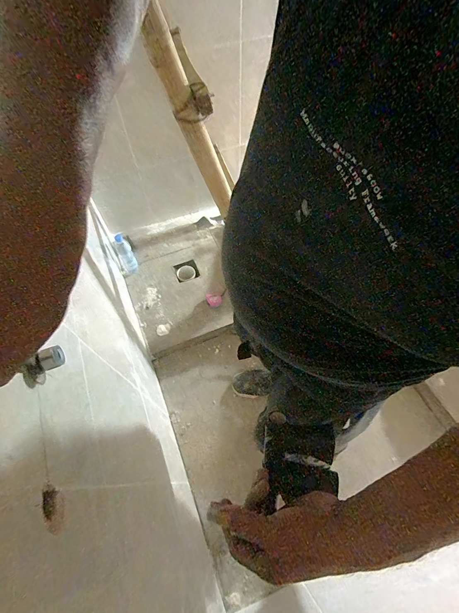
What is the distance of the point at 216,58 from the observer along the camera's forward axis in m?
1.186

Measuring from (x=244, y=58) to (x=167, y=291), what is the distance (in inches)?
39.74

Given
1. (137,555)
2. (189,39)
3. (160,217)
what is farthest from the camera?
(160,217)

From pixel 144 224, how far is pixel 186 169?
0.350 metres

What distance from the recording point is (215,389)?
1310mm

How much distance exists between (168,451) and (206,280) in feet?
2.494

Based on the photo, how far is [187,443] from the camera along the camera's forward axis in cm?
118.0

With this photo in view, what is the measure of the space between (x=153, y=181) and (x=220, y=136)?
42.5cm

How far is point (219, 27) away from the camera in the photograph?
3.588 ft

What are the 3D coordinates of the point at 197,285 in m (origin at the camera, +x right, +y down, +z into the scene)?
(-0.156, -0.099, 1.471)

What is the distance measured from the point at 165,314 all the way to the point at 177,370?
0.259 m

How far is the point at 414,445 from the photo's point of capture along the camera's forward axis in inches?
45.65

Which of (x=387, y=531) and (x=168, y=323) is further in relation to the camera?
(x=168, y=323)

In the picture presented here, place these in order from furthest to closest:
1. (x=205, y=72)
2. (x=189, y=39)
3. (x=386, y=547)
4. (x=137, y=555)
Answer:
1. (x=205, y=72)
2. (x=189, y=39)
3. (x=137, y=555)
4. (x=386, y=547)

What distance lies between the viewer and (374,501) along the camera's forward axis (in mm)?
308

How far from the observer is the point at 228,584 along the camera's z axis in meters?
0.946

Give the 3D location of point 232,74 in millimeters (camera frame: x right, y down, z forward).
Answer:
(11, -987, 1290)

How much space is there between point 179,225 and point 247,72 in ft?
2.445

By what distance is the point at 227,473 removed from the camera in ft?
3.783

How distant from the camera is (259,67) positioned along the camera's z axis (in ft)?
4.181

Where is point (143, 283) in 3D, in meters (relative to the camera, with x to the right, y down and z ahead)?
(-0.412, -0.112, 1.453)

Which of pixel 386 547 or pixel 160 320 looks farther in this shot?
pixel 160 320

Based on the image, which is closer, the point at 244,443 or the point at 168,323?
the point at 244,443
